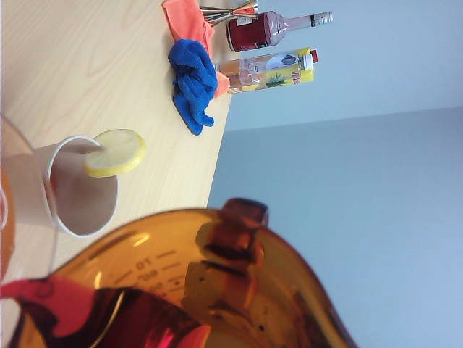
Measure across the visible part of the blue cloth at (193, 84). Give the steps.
Actual span ≈ 17.4 cm
Edges: (189, 39), (199, 133)
Span in the image = √((199 − 189)² + (133 − 39)²) = 95 px
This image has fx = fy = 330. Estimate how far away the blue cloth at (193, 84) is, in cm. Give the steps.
Depth = focal length × actual span ÷ span in the image = 330 × 17.4 ÷ 95 = 60.4 cm
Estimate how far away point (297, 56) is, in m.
0.78
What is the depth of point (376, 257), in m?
1.68
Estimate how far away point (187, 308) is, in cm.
9.3
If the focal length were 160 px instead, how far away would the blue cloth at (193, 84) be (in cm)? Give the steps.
Depth = focal length × actual span ÷ span in the image = 160 × 17.4 ÷ 95 = 29.3 cm
